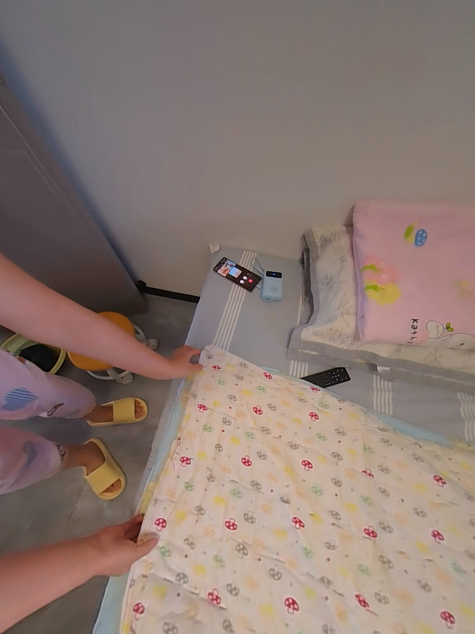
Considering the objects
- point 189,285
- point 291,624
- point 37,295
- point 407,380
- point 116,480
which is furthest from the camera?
point 189,285

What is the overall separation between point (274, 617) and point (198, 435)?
32.6cm

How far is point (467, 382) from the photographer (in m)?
0.580

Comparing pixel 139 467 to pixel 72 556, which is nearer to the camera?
pixel 72 556

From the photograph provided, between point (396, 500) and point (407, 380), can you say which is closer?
point (396, 500)

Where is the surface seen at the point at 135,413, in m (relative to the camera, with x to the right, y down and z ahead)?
(-0.427, 0.404, 0.896)

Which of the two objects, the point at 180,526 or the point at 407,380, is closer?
the point at 180,526

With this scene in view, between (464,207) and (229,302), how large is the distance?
0.658 meters

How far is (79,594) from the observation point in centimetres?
67.9

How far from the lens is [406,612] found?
0.384m

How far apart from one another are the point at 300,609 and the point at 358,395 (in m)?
0.428

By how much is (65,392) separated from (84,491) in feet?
1.654

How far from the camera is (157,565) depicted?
1.312 ft

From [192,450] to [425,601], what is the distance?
19.58 inches

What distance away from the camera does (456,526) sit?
16.98 inches

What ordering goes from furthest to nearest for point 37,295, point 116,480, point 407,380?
point 116,480 > point 407,380 > point 37,295

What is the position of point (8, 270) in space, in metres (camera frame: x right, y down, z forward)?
(-0.280, -0.057, 0.261)

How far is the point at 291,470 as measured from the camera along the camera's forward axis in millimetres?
484

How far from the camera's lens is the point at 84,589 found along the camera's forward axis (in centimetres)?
68.3

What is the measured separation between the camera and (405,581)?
397 mm

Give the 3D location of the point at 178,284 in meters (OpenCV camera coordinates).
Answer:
(-0.296, -0.166, 1.080)

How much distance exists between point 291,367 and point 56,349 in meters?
1.025

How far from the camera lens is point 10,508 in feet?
2.362
